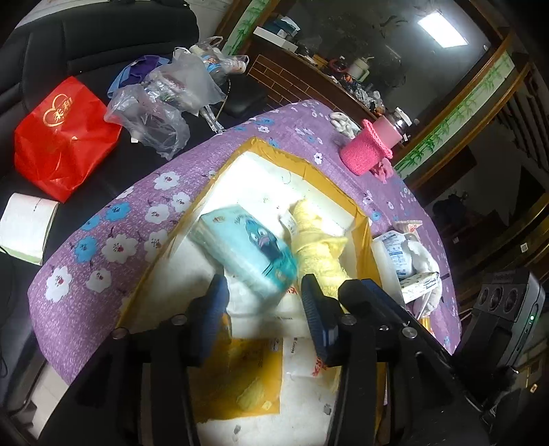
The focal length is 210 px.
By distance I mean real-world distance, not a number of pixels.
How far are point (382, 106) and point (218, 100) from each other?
95.4cm

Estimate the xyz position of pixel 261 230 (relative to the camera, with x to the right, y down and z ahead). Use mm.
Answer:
(-2, 4, 156)

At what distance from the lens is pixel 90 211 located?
0.375 meters

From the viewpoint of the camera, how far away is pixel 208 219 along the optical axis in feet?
0.466

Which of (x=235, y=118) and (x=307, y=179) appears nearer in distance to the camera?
(x=307, y=179)

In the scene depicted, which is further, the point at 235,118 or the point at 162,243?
the point at 235,118

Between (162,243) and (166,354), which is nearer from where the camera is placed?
(166,354)

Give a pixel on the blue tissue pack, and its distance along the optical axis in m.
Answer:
(245, 245), 0.140 m

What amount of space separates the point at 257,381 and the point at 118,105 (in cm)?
56.5

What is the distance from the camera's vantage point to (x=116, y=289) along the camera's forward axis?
10.8 cm

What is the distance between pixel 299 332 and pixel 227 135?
0.242 meters

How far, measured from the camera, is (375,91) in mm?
958

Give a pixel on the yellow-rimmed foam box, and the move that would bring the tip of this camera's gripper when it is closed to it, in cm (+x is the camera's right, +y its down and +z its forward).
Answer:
[364, 226], offset (13.0, -3.3, 12.4)

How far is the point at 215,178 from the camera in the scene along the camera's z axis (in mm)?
158

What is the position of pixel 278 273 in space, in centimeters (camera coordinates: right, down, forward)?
(1.0, 3.3, 14.2)

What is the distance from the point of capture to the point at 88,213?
370 millimetres

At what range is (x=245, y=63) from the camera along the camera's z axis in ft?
2.837

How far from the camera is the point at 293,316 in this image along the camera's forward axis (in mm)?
139

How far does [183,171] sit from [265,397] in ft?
0.640
